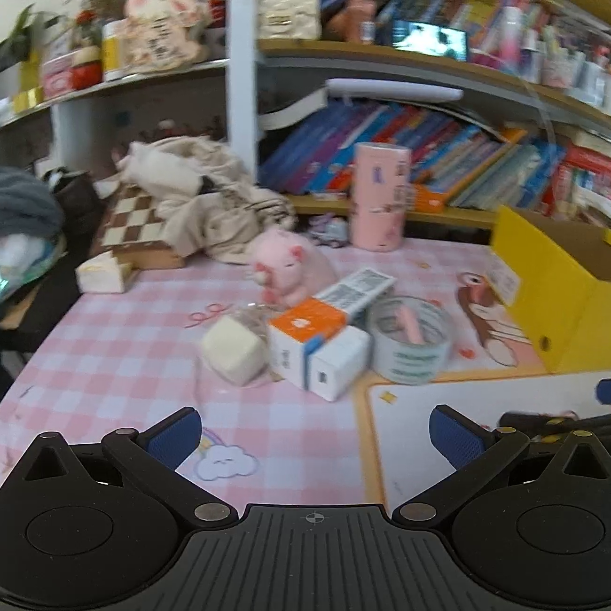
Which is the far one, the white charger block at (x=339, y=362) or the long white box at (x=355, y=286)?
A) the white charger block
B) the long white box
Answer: B)
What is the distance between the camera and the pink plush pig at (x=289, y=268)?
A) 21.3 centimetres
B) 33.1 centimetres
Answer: B)
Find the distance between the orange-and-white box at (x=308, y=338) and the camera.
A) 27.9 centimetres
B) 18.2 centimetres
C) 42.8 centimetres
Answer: A)
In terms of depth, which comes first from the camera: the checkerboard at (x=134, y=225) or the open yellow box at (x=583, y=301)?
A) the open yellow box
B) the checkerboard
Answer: A)
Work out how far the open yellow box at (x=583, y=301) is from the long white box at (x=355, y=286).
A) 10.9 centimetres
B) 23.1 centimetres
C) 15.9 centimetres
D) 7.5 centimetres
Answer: B)
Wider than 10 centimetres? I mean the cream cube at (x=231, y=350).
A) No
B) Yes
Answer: A)
